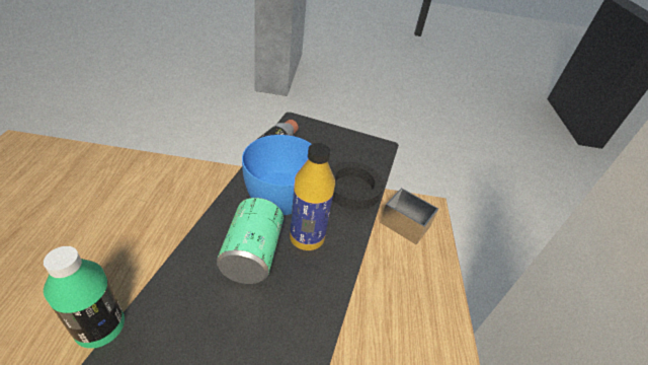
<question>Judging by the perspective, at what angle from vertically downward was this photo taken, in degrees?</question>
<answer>48</answer>
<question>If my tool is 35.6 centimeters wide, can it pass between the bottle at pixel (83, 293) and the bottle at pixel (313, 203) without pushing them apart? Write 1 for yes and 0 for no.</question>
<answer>0</answer>
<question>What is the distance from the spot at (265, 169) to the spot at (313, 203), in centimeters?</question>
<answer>21.3</answer>
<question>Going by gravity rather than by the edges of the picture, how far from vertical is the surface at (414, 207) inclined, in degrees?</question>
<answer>0</answer>
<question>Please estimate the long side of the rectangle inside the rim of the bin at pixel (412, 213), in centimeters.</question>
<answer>6.9</answer>
